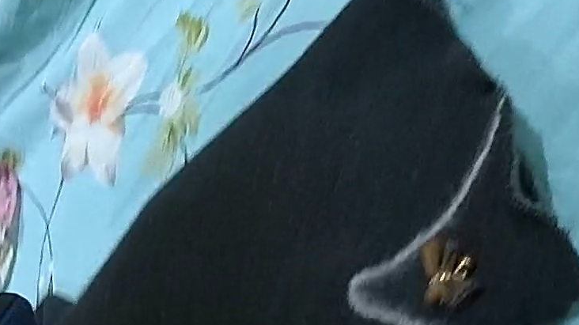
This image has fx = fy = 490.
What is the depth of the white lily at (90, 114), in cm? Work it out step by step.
True size ≈ 8.4 cm
Endpoints: (75, 174), (108, 51)
Size in pixels = sqrt((108 - 75)^2 + (174 - 51)^2) = 127 px
Depth = focal length * true size / size in pixels = 490 * 8.4 / 127 = 32.4 cm
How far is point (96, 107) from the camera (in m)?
0.306
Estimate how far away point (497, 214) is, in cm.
8.8
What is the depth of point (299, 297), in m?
0.110
